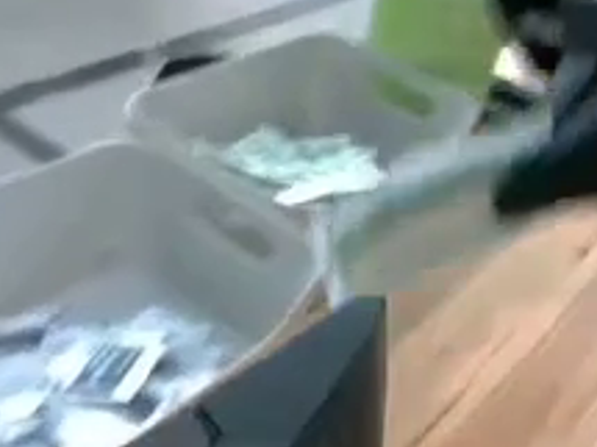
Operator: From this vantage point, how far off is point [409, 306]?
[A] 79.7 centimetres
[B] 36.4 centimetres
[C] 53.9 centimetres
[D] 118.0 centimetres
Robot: C
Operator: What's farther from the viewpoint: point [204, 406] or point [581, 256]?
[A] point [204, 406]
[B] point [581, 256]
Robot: B
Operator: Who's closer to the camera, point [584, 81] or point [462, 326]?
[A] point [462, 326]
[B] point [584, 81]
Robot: B
